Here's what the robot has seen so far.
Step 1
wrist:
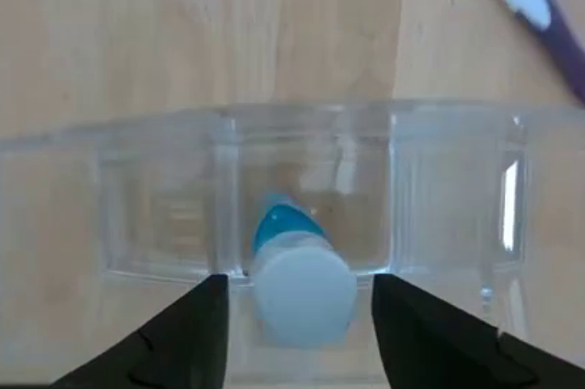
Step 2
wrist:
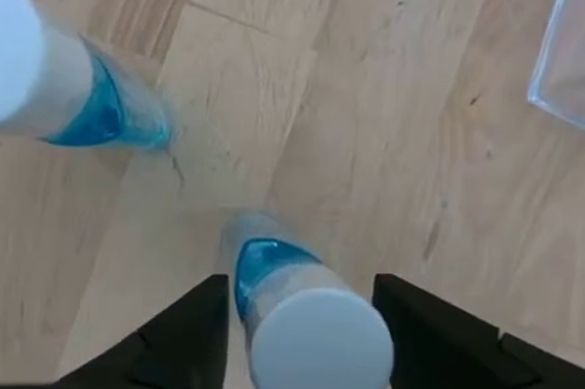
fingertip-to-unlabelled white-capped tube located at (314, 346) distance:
0.044 m
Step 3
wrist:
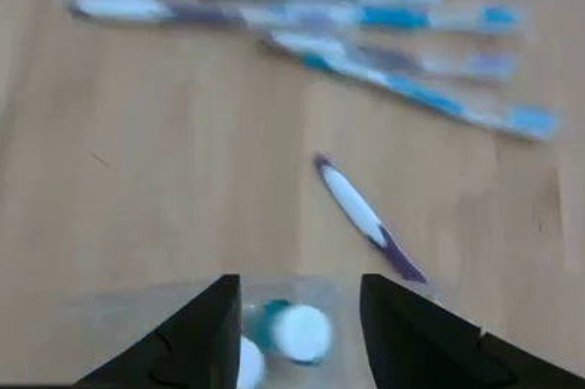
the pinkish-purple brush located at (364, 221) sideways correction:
right by 0.059 m
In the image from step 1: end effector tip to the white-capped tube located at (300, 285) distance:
0.007 m
